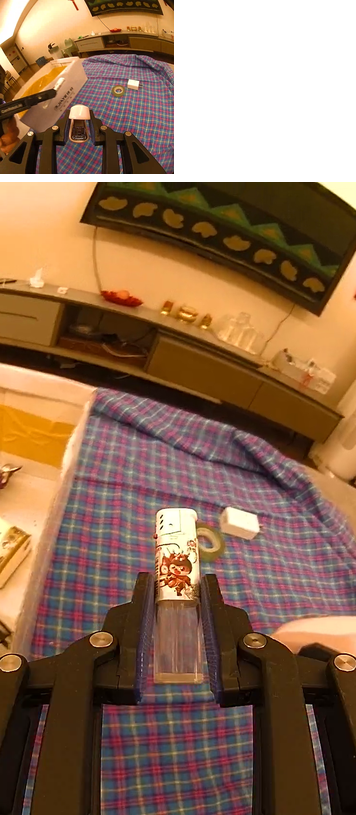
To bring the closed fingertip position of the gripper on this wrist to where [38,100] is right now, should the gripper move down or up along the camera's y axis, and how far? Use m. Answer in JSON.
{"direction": "up", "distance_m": 0.019}

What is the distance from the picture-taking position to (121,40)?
4.419ft

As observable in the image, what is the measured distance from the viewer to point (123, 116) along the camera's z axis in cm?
20.9

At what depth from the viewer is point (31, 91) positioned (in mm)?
357

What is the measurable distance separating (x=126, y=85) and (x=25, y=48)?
4846mm

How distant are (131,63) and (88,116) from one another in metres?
0.366

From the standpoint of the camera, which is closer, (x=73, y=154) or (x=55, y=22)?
(x=73, y=154)

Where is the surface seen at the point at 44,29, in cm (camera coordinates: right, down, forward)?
(-129.1, -186.5, 188.8)

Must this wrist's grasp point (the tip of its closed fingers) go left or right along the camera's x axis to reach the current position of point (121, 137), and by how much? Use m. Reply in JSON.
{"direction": "right", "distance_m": 0.046}

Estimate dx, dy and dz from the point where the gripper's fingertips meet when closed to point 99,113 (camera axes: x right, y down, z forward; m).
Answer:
(0.050, 0.038, 0.114)

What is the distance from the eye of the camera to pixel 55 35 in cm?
196.2

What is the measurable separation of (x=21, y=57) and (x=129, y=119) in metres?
5.941

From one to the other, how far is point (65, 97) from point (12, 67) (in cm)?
465.6

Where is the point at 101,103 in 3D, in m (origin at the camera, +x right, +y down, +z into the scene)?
(0.050, 0.053, 0.266)

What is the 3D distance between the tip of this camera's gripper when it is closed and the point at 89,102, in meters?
0.163

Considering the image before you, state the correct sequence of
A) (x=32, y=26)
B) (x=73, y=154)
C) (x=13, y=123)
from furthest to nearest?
(x=32, y=26), (x=73, y=154), (x=13, y=123)

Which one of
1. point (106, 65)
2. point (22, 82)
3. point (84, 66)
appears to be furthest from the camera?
point (22, 82)

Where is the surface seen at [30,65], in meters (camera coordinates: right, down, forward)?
(-3.352, -1.339, 4.023)

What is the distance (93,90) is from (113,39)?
1595mm

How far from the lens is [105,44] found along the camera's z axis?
4.562 ft

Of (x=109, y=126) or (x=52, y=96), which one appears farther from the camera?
(x=109, y=126)

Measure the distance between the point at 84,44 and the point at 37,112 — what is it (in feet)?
5.403

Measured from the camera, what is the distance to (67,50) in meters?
1.863

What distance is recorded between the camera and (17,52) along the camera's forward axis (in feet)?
11.724

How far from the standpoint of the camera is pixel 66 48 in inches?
76.03

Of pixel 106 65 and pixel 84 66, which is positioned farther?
pixel 84 66

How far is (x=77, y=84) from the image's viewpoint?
0.322 m
